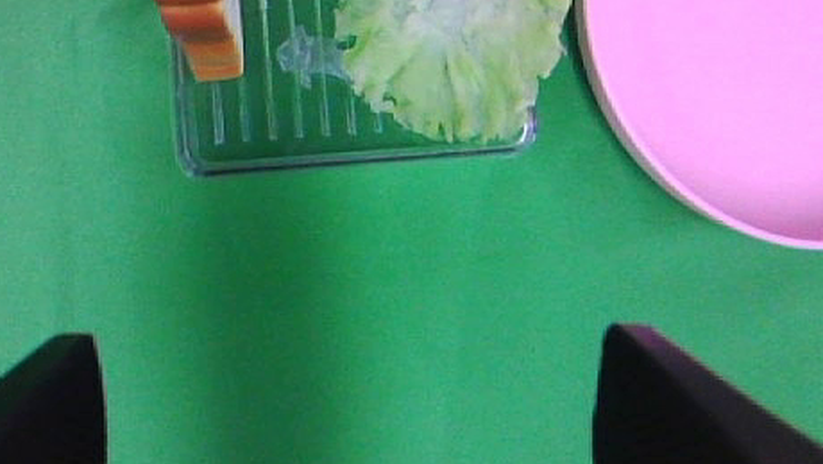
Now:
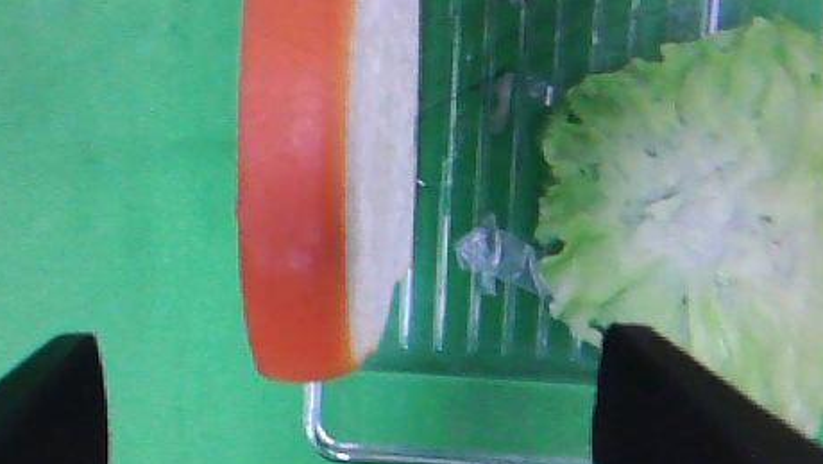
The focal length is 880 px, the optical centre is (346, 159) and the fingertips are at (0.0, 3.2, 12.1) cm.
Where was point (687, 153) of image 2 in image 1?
out of view
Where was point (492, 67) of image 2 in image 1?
out of view
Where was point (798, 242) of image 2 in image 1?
out of view
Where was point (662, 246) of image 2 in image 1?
[425, 29]
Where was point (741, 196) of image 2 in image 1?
out of view
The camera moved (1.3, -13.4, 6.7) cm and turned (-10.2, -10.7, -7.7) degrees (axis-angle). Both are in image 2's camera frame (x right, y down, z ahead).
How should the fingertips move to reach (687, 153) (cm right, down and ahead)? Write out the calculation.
Match in image 1: out of view, so can't triangulate
Estimated depth ≈ 26.5 cm
Right of the camera = (x - centre x) · depth / focal length = (687 - 346) · 26.5 / 880 = 10.3 cm
Down from the camera = (y - centre y) · depth / focal length = (153 - 159) · 26.5 / 880 = -0.2 cm
Offset = (right, down, depth) - fingertips = (10.3, -0.2, 26.5) - (0.0, 3.2, 12.1) = (10.3, -3.4, 14.4) cm
Between the fingers? no
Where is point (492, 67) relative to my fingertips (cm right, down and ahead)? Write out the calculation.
Match in image 1: out of view, so can't triangulate
Estimated depth ≈ 27.5 cm
Right of the camera = (x - centre x) · depth / focal length = (492 - 346) · 27.5 / 880 = 4.6 cm
Down from the camera = (y - centre y) · depth / focal length = (67 - 159) · 27.5 / 880 = -2.9 cm
Offset = (right, down, depth) - fingertips = (4.6, -2.9, 27.5) - (0.0, 3.2, 12.1) = (4.6, -6.1, 15.4) cm
Between the fingers? no
